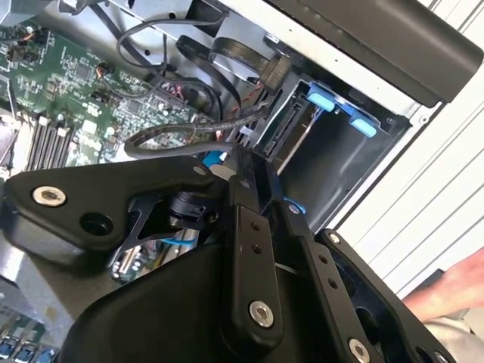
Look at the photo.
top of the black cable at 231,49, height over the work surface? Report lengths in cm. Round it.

around 19 centimetres

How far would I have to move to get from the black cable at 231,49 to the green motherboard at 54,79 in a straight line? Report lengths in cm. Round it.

around 27 centimetres

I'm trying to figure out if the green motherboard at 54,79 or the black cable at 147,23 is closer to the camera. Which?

the black cable

